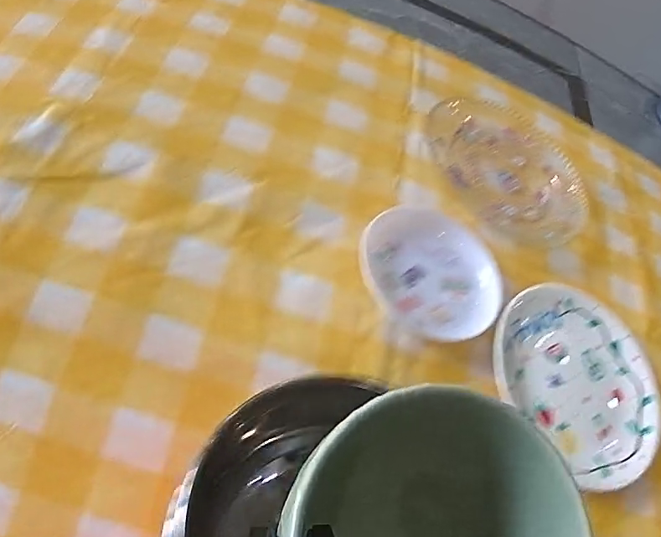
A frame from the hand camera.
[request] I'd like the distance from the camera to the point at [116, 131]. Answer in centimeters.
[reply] Roughly 39.1 cm.
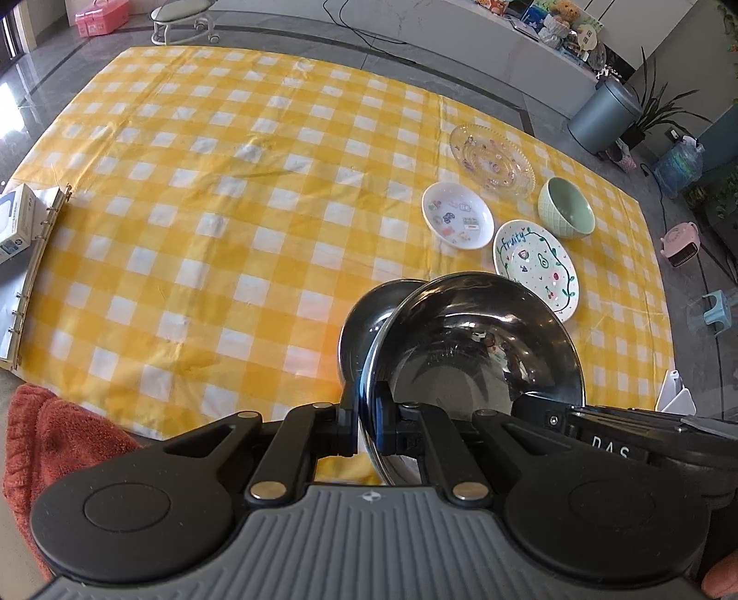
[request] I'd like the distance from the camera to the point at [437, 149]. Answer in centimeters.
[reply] Roughly 45.2 cm.
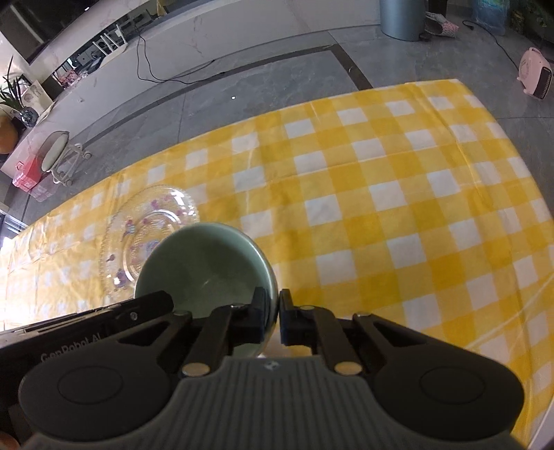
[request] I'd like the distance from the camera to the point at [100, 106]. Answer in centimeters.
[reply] Roughly 125.2 cm.
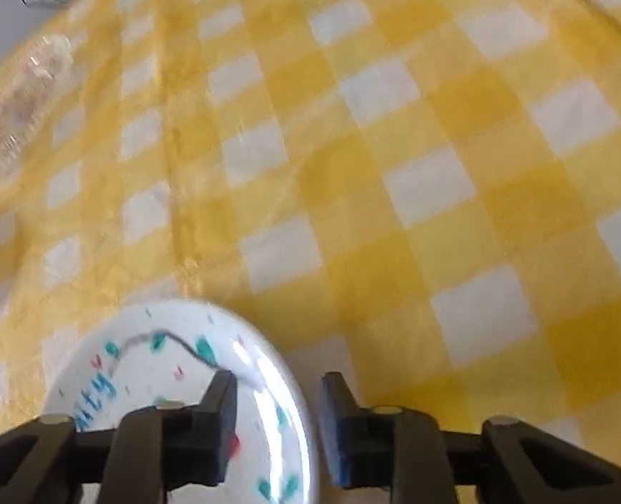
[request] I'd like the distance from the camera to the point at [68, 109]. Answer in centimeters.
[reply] Roughly 35.1 cm.
